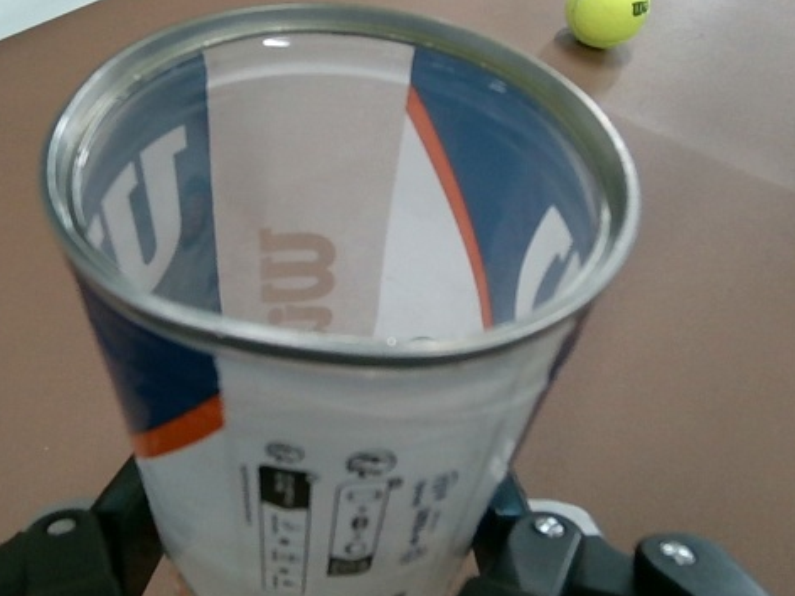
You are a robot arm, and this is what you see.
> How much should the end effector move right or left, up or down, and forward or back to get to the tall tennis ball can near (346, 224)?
I can touch the tall tennis ball can near (346, 224) with my fingertips by moving 0.2 inches right, 2.6 inches up and 0.1 inches back.
